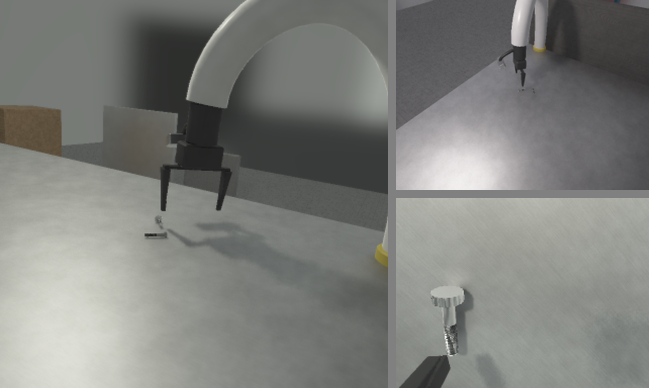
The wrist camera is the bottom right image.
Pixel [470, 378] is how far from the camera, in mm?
183 mm

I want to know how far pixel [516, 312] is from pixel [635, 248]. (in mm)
66 mm

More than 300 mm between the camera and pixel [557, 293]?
No

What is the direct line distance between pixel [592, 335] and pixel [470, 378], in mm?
73 mm

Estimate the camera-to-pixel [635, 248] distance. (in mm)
137 mm

